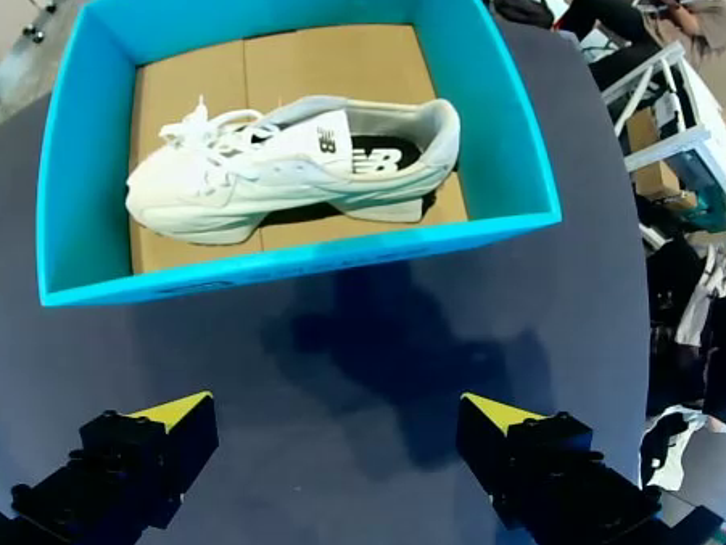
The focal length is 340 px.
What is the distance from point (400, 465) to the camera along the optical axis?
0.32 m

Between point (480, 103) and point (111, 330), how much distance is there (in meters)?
0.43

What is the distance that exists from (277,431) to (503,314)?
10.50 inches

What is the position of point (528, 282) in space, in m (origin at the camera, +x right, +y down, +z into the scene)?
(0.188, 0.010, 0.351)

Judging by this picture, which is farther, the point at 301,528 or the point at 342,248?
the point at 301,528

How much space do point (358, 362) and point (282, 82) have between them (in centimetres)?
30.7

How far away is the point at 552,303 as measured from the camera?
355mm

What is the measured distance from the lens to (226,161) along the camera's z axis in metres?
0.21

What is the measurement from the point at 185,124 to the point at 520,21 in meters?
1.87

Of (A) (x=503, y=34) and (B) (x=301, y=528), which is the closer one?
(B) (x=301, y=528)

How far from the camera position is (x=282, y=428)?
30.9 centimetres

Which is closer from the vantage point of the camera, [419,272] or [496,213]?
[496,213]

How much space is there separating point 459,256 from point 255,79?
29.4 cm

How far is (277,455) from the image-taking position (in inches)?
12.06

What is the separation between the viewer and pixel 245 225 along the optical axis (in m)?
0.28

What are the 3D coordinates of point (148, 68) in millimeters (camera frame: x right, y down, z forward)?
(-258, -256, 300)

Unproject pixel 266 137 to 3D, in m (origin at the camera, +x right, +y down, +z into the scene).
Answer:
(-0.070, -0.101, 0.231)

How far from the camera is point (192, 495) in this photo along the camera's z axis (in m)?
0.29

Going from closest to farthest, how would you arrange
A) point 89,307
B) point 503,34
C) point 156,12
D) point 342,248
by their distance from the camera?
point 342,248
point 156,12
point 89,307
point 503,34

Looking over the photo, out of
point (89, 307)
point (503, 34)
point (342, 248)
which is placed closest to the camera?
point (342, 248)

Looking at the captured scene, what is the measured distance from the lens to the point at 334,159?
8.81 inches

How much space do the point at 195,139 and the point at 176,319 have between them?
0.18 m

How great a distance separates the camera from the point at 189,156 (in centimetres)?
23.4
